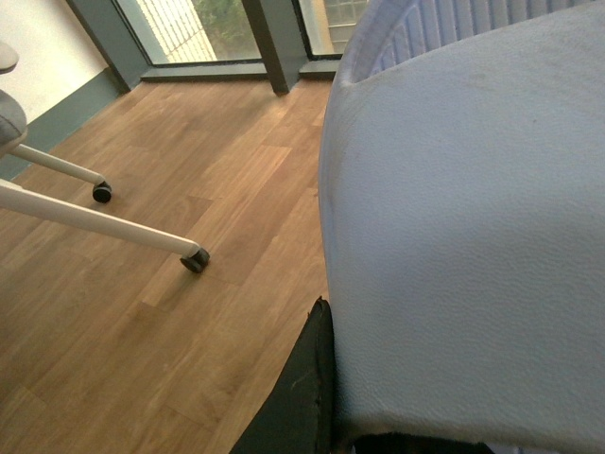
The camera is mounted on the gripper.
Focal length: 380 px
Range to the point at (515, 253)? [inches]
2.4 inches.
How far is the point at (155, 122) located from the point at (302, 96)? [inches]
23.9 inches.
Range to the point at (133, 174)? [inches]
46.8 inches.
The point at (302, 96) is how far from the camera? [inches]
48.4 inches.
